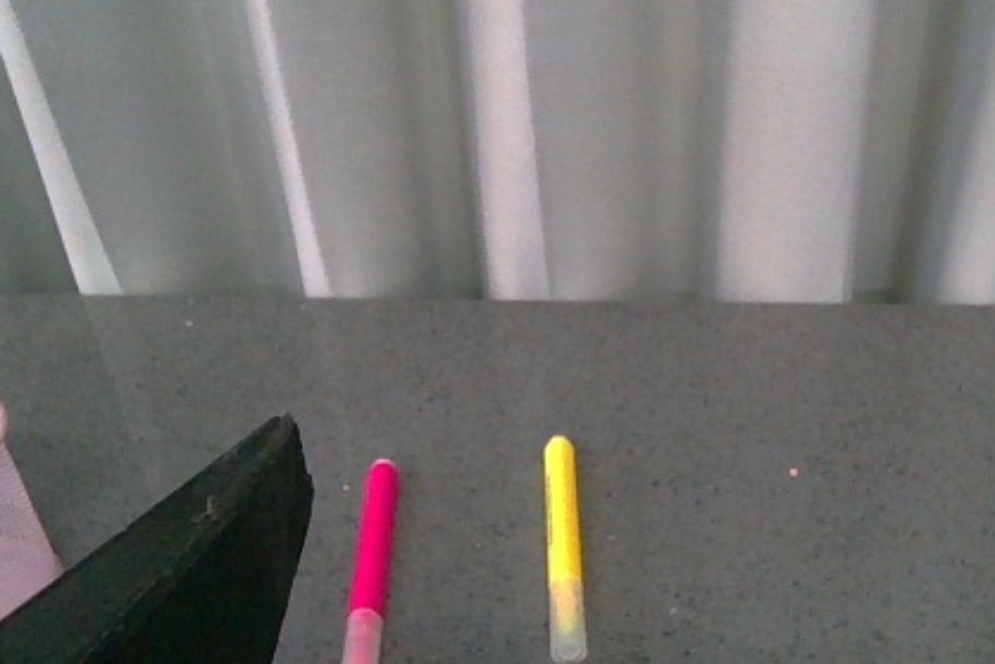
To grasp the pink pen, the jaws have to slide left.
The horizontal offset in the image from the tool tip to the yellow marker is 2.9 centimeters to the left.
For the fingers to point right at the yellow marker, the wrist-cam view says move down.
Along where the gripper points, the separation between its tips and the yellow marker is 26.1 centimeters.
